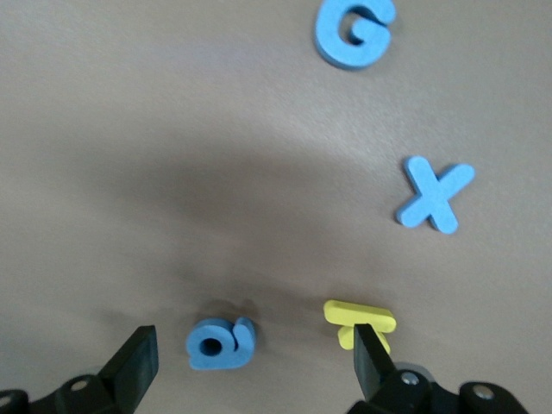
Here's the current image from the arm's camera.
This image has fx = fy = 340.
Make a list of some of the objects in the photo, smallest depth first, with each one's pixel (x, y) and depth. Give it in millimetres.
blue letter G: [370, 38], 137 mm
blue letter X: [434, 194], 146 mm

